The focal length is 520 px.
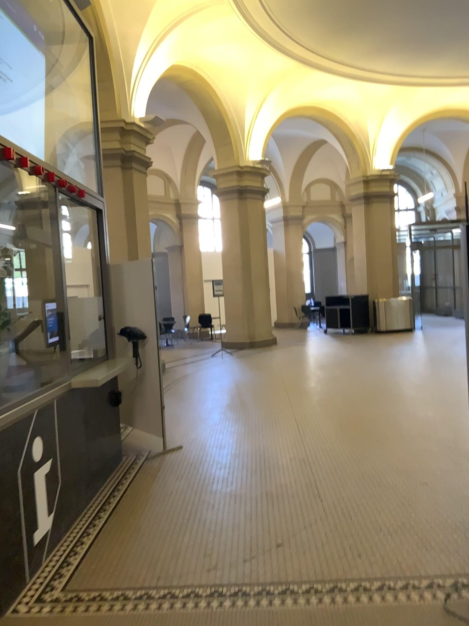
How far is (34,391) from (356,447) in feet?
10.1

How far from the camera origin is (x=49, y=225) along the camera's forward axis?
3691 mm

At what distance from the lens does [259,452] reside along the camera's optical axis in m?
4.95

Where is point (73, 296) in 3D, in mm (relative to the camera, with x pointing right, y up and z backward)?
(-1273, 81, -4148)

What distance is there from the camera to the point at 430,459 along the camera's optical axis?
4480 mm

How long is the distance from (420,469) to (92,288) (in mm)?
3258

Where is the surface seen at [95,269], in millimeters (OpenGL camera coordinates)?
(-1304, 350, -4926)

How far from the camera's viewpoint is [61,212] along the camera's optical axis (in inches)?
148

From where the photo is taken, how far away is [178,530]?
11.4 ft

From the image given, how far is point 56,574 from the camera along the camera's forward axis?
2967 millimetres

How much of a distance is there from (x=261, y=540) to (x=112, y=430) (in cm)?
200

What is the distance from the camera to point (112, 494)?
4.14 m

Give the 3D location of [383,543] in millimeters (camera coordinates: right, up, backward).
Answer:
(904, -1425, -3145)

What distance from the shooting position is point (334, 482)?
163 inches

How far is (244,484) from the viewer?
422 centimetres

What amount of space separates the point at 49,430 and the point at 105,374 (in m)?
0.99

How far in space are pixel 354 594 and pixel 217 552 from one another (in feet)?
2.85

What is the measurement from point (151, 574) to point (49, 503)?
2.69 feet
